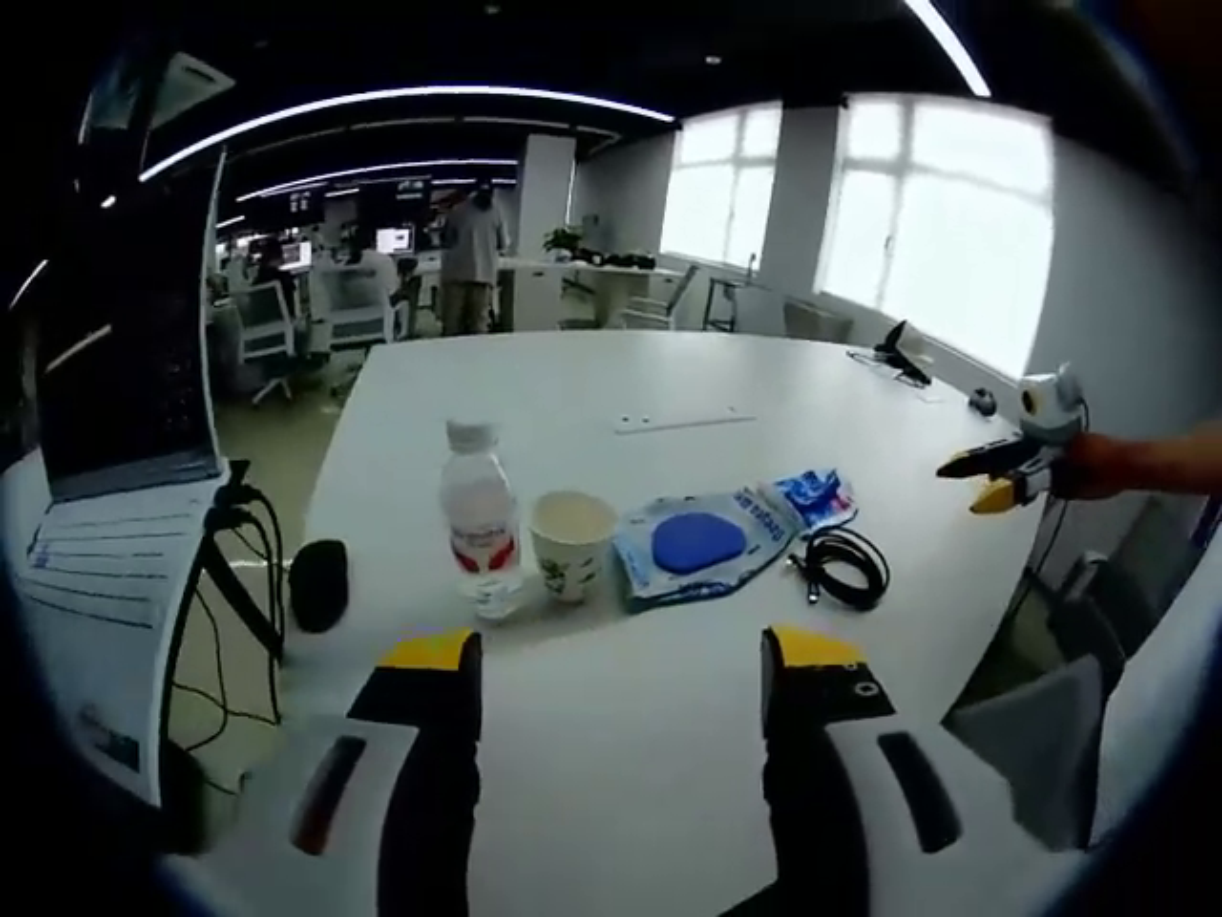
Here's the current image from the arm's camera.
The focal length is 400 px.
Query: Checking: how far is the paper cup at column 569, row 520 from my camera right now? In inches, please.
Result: 12.9 in
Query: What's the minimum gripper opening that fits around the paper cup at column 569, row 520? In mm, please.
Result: 61 mm
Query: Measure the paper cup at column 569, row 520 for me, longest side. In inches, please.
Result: 3.6 in
